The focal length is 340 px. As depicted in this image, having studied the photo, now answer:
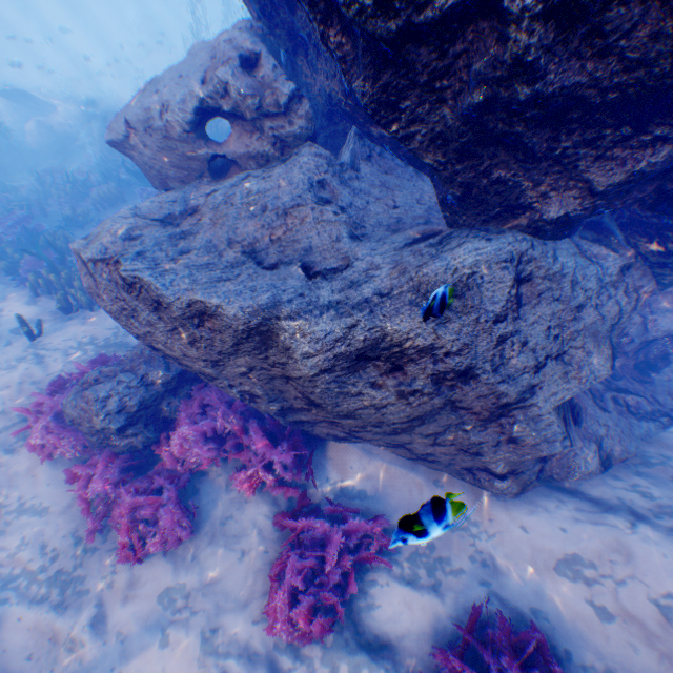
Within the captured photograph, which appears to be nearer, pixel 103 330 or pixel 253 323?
pixel 253 323

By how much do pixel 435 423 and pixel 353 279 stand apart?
7.47 feet

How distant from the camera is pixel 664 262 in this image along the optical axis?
4.99 metres

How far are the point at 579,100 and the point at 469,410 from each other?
3338mm

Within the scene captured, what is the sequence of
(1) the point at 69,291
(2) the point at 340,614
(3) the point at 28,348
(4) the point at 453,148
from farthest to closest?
1. (1) the point at 69,291
2. (3) the point at 28,348
3. (2) the point at 340,614
4. (4) the point at 453,148

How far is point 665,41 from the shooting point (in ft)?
7.28

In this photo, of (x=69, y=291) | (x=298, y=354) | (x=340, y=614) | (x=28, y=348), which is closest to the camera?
(x=298, y=354)

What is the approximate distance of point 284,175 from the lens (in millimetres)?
4977

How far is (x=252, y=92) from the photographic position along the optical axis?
472 cm

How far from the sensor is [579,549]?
14.4ft

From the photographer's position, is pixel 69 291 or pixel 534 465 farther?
pixel 69 291

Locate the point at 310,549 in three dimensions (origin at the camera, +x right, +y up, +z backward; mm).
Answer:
(-364, -3006, -4750)

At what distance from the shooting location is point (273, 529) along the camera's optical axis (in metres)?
5.24

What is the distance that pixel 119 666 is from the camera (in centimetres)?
435

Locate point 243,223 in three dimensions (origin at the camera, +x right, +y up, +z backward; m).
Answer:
(-1.31, 1.59, -4.73)

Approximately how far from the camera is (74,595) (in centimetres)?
488

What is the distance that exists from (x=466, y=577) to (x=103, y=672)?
15.9 feet

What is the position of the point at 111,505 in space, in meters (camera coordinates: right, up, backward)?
(-3.71, -2.79, -5.56)

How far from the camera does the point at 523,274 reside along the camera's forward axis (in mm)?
3986

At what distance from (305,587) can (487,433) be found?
132 inches

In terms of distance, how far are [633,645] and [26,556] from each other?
8104 mm

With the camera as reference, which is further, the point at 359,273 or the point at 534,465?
the point at 534,465

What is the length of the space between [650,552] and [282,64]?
891cm
